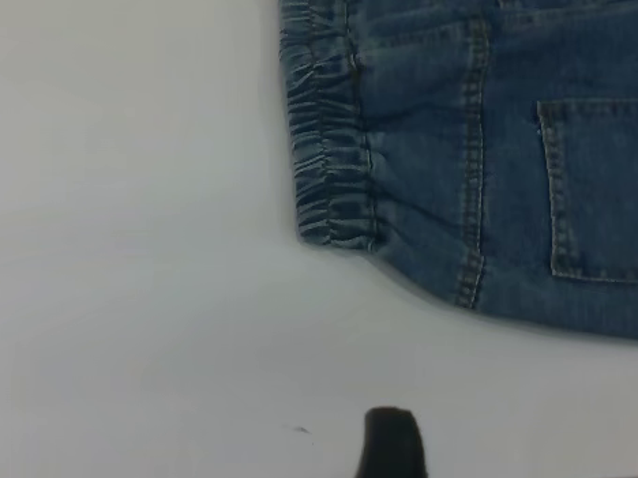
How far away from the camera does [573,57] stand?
0.491 meters

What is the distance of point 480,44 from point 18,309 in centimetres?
29.4

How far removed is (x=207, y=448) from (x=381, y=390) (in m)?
0.088

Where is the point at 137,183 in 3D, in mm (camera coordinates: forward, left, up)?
(478, 104, 32)

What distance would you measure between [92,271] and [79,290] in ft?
0.042

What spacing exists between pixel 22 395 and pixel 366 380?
168mm

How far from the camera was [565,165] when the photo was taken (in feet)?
1.500

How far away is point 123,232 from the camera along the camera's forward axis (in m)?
0.460

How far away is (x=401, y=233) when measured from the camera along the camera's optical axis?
0.442 meters

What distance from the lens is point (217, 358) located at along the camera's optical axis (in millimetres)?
417

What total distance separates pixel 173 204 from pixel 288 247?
7.1 centimetres

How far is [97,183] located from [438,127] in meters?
0.195

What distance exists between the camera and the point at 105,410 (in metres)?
0.402

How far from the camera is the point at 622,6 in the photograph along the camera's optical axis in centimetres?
50.2

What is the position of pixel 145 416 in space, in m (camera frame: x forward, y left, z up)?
(0.400, 0.084, -0.086)

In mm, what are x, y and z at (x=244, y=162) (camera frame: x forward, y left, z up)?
(485, 43, 44)

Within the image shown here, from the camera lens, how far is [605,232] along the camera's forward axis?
43.9cm

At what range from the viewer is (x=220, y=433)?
1.294 feet
